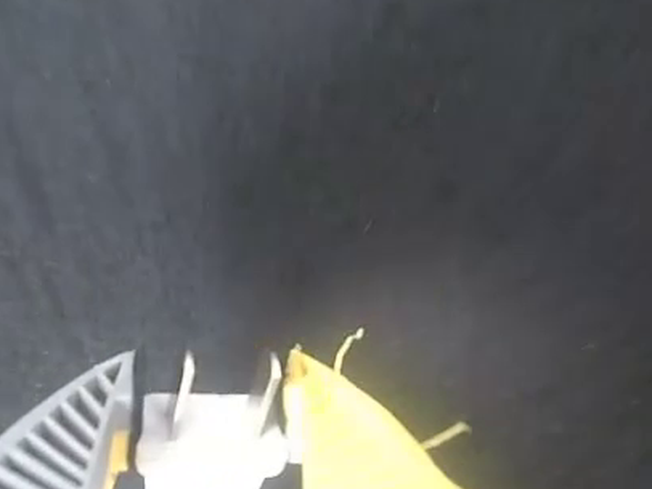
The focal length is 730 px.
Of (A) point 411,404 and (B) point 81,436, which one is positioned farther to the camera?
(A) point 411,404

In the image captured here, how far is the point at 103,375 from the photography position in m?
0.114

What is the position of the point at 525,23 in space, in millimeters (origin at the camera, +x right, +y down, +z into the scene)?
(35, -40, 139)

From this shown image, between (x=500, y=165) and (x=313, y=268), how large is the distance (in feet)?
0.132

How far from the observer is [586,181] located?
0.147m

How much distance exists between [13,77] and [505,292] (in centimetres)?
10.5

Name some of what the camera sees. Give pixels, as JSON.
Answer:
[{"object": "two-prong plug", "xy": [209, 460]}]

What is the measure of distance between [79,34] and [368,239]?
0.221ft

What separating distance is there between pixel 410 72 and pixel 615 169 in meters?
0.043

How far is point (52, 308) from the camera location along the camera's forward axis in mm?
146

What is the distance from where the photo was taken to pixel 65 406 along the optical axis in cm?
10.4

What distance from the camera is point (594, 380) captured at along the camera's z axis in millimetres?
158

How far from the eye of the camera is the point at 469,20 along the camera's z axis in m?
0.138

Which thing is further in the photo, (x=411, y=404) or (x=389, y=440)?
(x=411, y=404)

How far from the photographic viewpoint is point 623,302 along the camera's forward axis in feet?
0.506

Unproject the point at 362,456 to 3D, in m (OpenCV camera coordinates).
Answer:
(0.005, 0.031, 0.106)

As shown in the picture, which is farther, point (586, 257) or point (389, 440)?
point (586, 257)

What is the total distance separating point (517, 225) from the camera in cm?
14.9
